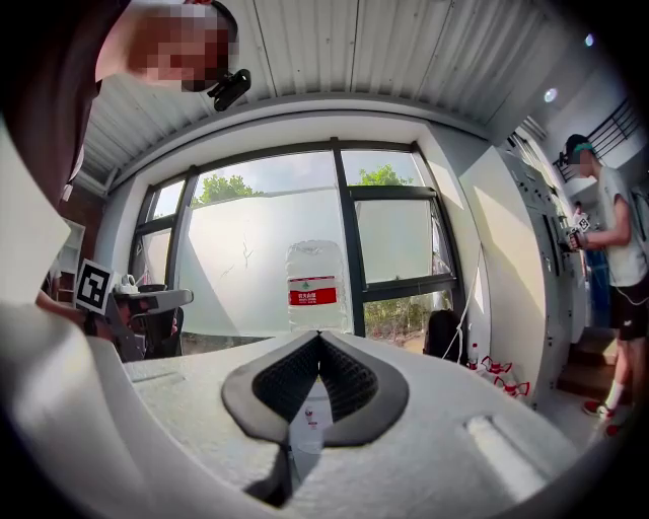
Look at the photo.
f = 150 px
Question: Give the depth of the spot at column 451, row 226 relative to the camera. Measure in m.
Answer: ~1.100m

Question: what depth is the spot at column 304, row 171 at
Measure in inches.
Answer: ~53.0in

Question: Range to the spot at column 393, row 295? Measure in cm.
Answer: ~104.4cm

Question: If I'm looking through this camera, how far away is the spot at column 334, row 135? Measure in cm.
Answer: ~130.5cm

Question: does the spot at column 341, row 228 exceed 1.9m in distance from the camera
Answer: No

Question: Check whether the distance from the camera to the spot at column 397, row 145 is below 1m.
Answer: No

